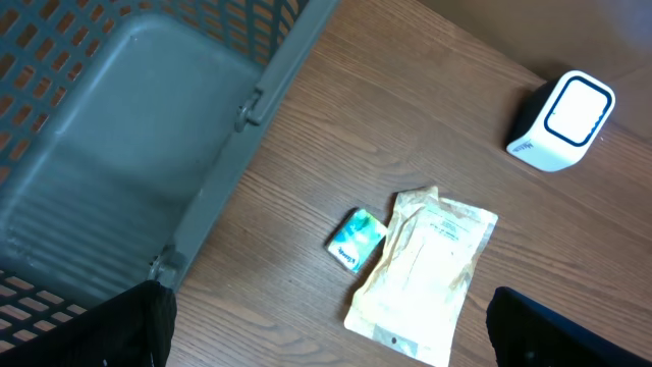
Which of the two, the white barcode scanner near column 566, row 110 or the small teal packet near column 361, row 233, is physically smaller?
small teal packet

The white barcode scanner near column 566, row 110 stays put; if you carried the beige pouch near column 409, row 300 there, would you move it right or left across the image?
right

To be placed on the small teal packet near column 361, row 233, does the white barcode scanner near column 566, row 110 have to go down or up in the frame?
down

